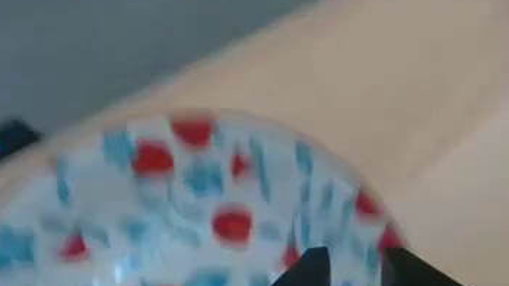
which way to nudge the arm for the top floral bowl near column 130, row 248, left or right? left
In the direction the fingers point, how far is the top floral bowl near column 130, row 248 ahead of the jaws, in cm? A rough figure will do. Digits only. 3
